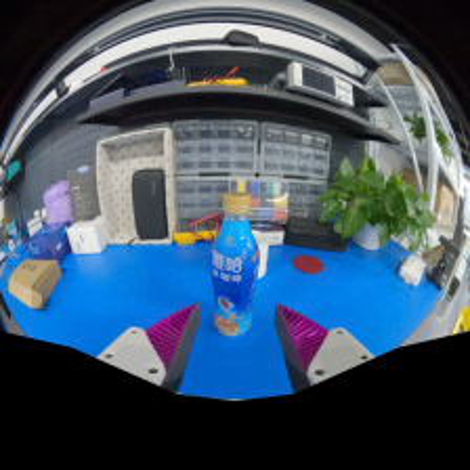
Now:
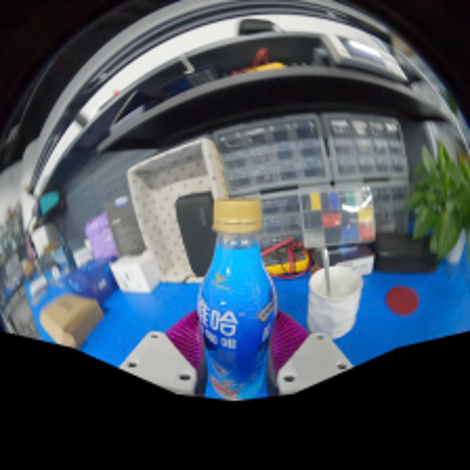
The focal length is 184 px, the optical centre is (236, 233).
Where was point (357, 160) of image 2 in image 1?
[282, 160]
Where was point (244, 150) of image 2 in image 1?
[193, 140]
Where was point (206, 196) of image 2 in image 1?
[159, 172]
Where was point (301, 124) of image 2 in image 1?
[242, 128]
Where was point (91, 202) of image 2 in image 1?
[47, 171]
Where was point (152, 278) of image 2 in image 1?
[102, 240]
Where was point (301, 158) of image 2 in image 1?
[235, 153]
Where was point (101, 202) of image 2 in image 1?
[57, 171]
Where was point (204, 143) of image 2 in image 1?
[166, 131]
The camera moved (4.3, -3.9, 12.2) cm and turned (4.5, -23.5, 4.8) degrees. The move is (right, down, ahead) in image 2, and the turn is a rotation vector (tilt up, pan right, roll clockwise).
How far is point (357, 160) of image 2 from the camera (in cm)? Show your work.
Same point in image 1: (282, 160)
Lens distortion: too large to triangulate
Depth by eye ≈ 36.6 cm
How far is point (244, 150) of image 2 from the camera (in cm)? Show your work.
Same point in image 1: (193, 140)
Lens distortion: too large to triangulate
Depth by eye ≈ 42.6 cm
